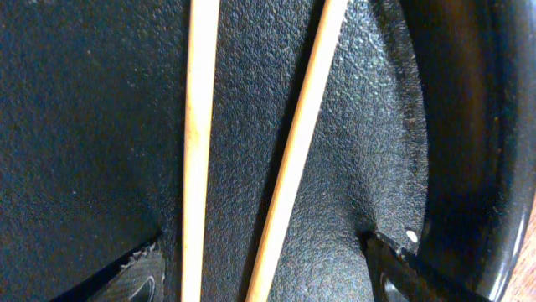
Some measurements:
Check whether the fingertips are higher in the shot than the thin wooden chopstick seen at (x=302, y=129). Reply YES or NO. NO.
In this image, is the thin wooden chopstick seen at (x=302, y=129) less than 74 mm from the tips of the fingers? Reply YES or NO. YES.
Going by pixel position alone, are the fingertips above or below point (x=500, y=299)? Above.
